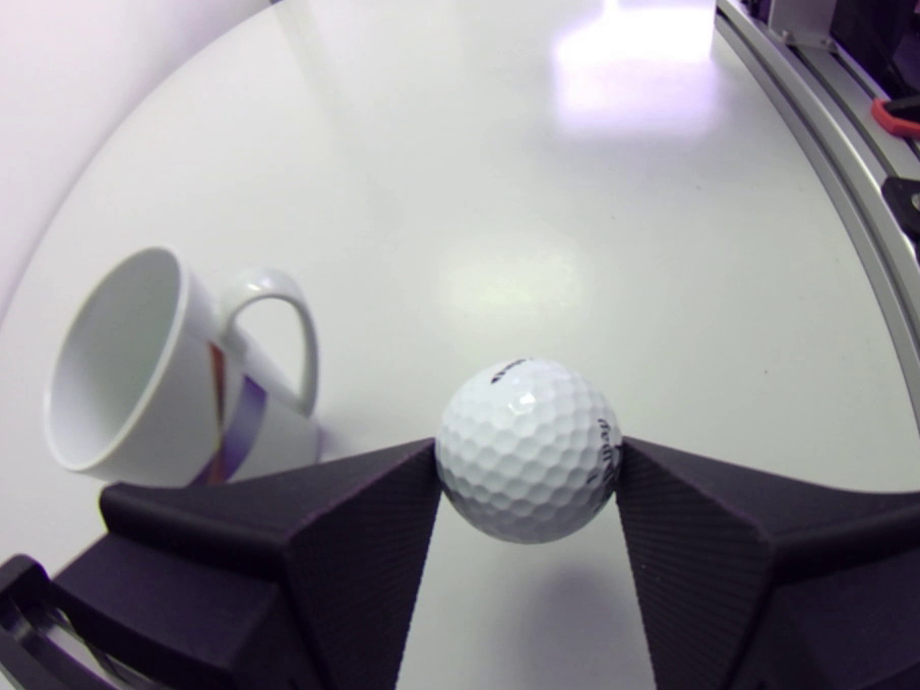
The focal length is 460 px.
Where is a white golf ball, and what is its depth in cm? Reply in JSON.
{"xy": [527, 451], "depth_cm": 11.3}
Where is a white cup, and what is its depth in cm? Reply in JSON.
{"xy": [161, 372], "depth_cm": 9.2}
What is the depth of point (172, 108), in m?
0.446
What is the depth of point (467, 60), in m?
0.341
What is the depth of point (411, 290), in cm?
21.9
